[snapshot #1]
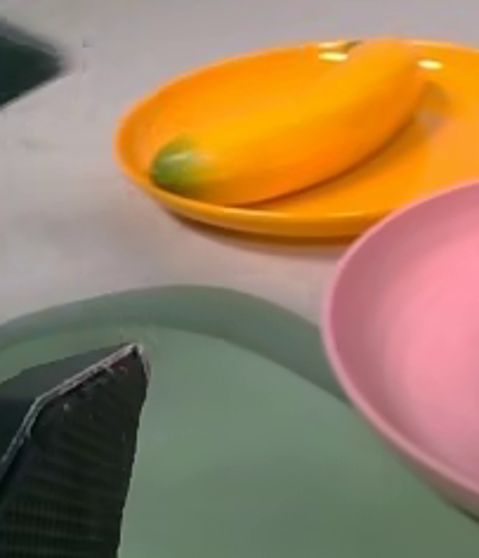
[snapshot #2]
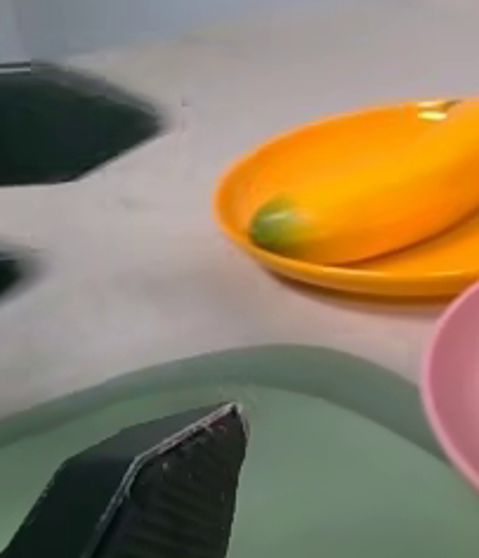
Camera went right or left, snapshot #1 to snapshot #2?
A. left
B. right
A.
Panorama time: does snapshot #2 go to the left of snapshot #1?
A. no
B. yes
B.
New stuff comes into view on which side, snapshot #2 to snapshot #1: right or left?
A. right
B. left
A.
